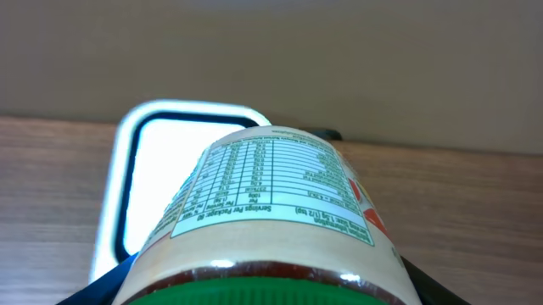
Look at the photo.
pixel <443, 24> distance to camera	0.175m
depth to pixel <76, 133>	0.245m
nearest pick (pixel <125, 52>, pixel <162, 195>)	pixel <162, 195>
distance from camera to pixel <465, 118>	0.245m
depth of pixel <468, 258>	0.224m
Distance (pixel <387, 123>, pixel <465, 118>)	0.068m
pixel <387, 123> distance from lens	0.254m
